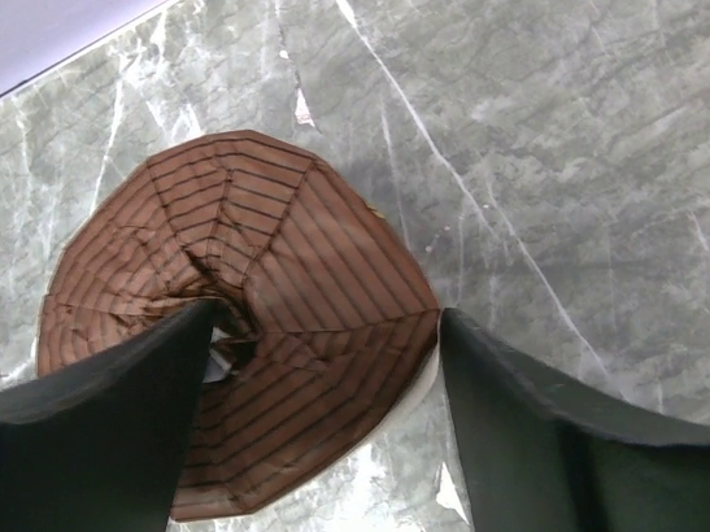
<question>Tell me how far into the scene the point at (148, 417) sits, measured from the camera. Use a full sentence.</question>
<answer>The point at (148, 417) has a depth from the camera of 10.5cm.</answer>
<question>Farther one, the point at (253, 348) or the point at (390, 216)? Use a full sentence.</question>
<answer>Comparing how far the point at (253, 348) and the point at (390, 216) are from the camera, the farther is the point at (390, 216).</answer>
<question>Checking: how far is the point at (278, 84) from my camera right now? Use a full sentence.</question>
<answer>The z-distance from the camera to the point at (278, 84) is 25.8cm.</answer>
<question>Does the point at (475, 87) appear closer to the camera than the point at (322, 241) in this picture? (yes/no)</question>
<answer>no</answer>
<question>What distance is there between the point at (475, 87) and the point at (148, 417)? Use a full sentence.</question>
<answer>The Euclidean distance from the point at (475, 87) to the point at (148, 417) measures 20.1cm.</answer>
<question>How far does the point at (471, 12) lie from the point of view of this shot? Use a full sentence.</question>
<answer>The camera is separated from the point at (471, 12) by 23.9cm.</answer>
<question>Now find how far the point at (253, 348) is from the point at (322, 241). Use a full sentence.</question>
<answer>The point at (322, 241) and the point at (253, 348) are 3.4cm apart.</answer>
